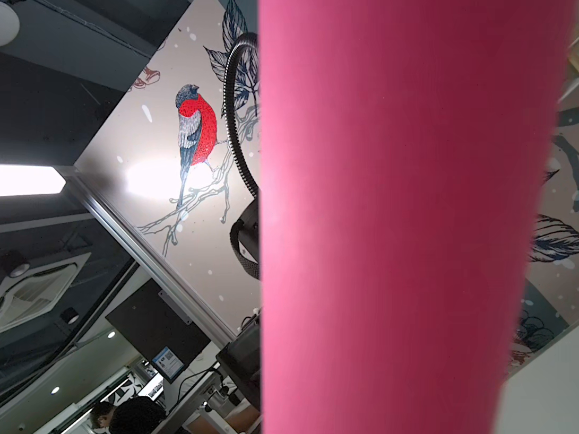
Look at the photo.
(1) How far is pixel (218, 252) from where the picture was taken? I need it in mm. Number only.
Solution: 830
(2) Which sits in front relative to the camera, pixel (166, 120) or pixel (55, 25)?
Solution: pixel (166, 120)
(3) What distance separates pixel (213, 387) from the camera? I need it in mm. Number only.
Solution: 982
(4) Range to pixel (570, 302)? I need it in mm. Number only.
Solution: 666
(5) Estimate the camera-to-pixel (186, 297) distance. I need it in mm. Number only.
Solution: 833
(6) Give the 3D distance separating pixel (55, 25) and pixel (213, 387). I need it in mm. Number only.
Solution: 2377
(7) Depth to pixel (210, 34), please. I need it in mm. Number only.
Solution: 785
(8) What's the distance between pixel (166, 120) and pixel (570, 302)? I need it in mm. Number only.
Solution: 918
